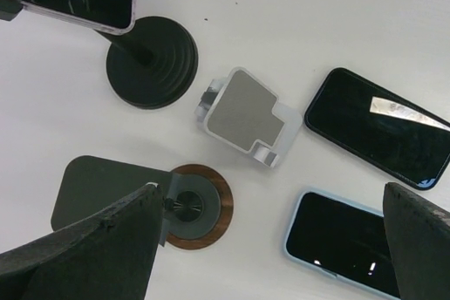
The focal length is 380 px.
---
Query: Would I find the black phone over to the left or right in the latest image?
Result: right
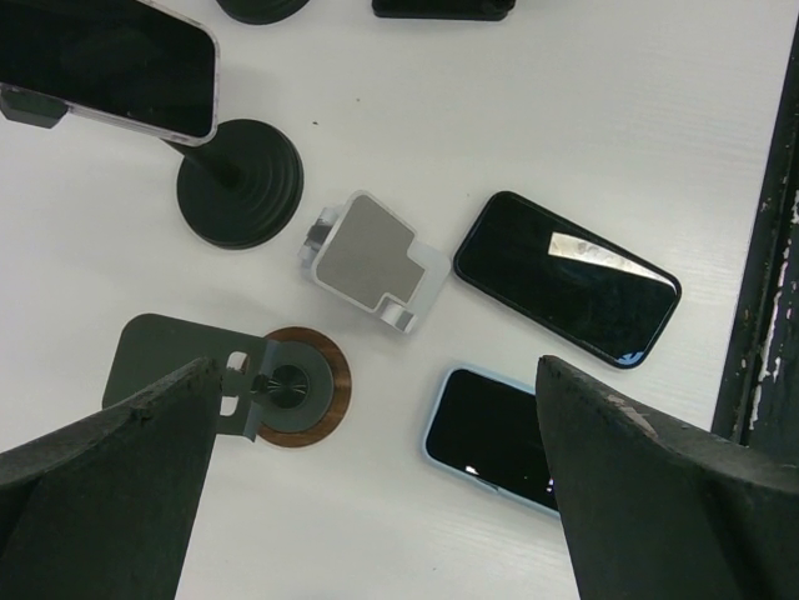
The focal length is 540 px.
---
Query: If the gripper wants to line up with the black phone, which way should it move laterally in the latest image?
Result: right
